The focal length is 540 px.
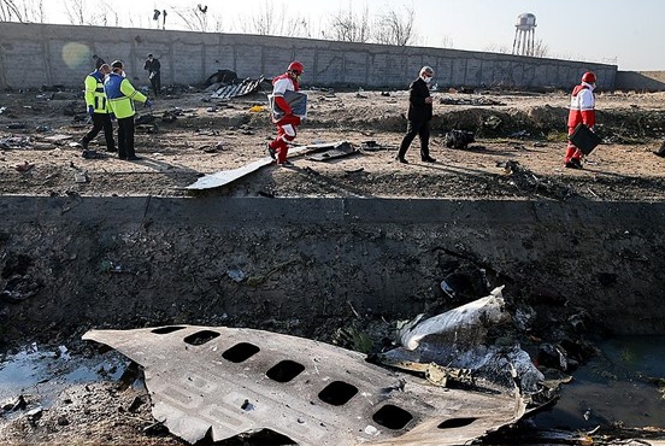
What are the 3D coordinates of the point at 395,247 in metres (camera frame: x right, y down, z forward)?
(0.84, 0.33, 7.19)

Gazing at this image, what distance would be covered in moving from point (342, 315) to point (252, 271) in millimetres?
1276

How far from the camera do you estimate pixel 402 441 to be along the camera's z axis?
3858 millimetres

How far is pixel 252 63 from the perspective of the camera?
2450cm

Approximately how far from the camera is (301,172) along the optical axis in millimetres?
8430

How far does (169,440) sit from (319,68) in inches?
942

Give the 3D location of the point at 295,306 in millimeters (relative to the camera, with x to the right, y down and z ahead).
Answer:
(-447, 1022, 6647)

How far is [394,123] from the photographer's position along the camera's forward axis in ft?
43.8

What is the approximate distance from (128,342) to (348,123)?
9.27 meters

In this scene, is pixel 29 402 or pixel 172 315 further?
pixel 172 315

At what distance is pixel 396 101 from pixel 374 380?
42.3 feet

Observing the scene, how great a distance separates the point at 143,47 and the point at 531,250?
19.6 metres

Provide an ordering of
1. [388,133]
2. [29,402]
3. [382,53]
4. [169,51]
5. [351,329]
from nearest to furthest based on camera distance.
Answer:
[29,402] < [351,329] < [388,133] < [169,51] < [382,53]

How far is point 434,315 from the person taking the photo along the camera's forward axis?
21.5 feet

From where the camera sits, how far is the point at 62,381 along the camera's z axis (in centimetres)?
548

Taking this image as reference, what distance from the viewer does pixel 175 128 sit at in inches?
533

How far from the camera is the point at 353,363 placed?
4934mm

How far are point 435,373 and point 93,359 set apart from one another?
361cm

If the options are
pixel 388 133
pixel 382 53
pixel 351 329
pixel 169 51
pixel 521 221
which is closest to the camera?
pixel 351 329

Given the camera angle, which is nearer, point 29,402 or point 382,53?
point 29,402

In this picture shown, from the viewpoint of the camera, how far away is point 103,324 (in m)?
6.39

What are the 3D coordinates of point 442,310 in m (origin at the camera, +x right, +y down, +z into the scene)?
(1.34, 1.06, 6.58)

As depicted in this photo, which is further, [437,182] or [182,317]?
[437,182]
